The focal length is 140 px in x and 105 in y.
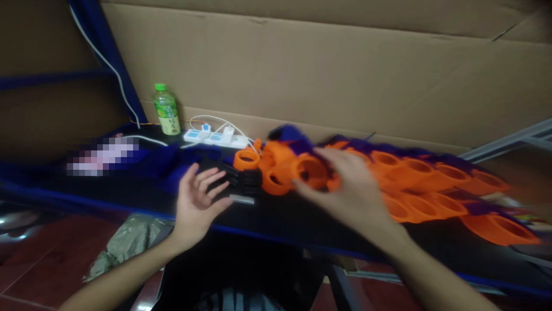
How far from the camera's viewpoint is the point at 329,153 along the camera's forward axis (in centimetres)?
24.2

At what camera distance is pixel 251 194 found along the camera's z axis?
35.0 cm

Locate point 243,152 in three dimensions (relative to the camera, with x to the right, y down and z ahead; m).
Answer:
(-0.097, -0.012, 0.411)

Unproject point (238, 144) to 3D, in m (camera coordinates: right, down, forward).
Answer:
(-0.129, -0.051, 0.474)

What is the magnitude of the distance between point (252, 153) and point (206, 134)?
0.625 ft

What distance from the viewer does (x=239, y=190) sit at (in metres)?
0.343

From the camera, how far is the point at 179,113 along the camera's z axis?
1.331 feet

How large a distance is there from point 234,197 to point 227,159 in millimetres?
161

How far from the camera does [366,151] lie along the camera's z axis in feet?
1.750

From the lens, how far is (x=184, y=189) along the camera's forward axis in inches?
7.91

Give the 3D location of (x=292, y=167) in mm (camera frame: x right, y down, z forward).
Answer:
(25, 27, 249)

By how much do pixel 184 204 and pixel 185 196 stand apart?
0.015 m

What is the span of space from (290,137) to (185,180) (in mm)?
206

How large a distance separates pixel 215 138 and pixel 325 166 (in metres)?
0.349

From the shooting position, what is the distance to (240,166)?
397 mm

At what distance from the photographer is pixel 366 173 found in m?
0.229

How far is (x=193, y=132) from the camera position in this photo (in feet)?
1.418

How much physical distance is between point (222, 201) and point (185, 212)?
6.5cm
